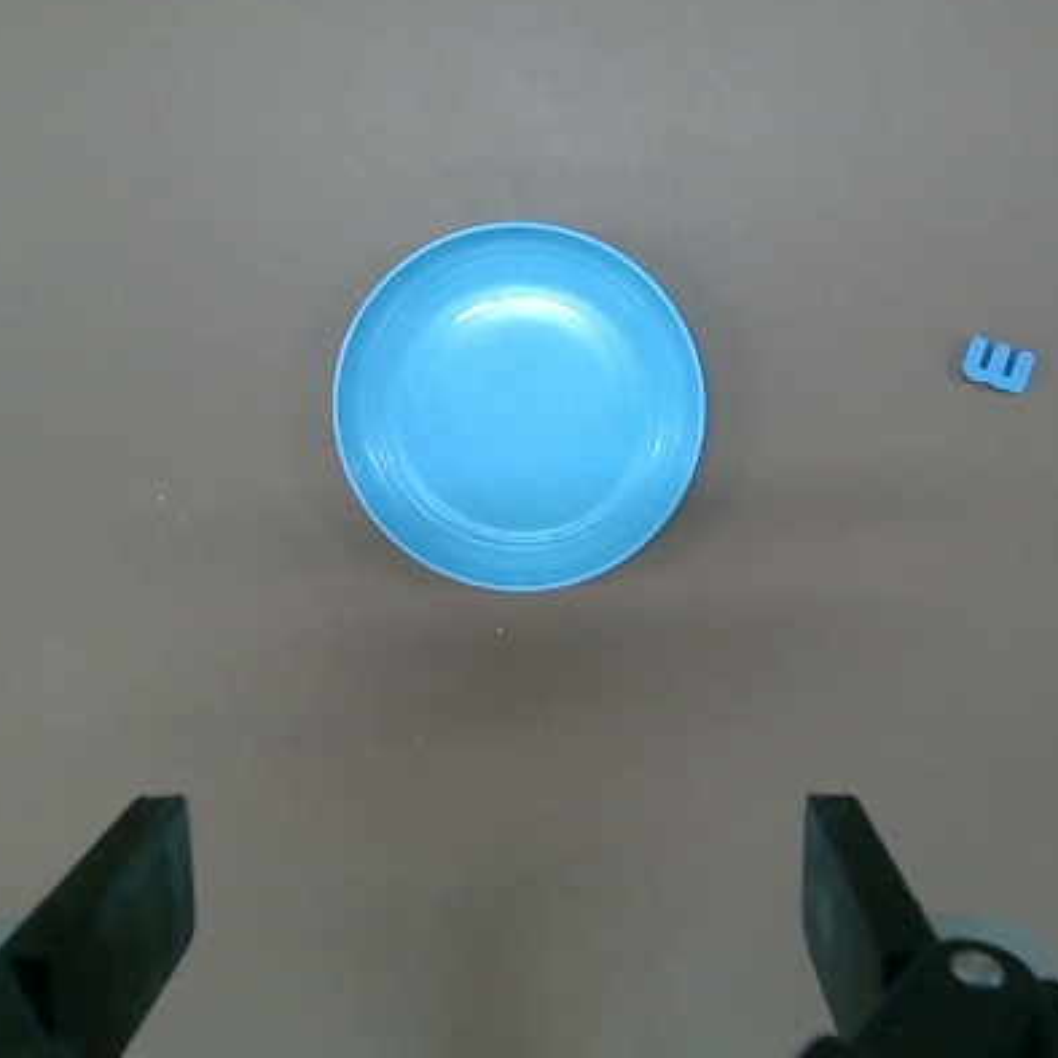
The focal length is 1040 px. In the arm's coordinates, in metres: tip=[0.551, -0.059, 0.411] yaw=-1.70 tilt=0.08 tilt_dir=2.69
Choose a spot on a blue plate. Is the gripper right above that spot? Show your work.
Blue plate: at (519, 406)
Spot straight below the gripper: (568, 412)
Gap right in the image ≈ -0.028 m
Gap up in the image ≈ 0.003 m
Image right, in the arm's axes = (cos(yaw), sin(yaw)) = (cos(-1.70), sin(-1.70)) = (-0.129, -0.992)
Image up, in the arm's axes = (-sin(yaw), cos(yaw)) = (0.992, -0.129)
Move = gap right × image right + gap up × image up = -0.028 × (-0.129, -0.992) + 0.003 × (0.992, -0.129) = (0.007, 0.027) m
Target = tip + move = (0.551, -0.059) + (0.007, 0.027) = (0.558, -0.032) m
Length of the move = √(0.007² + 0.027²) = 0.028 m
Lined up (within 0.02 m)? 0.028 ≥ 0.02, so no
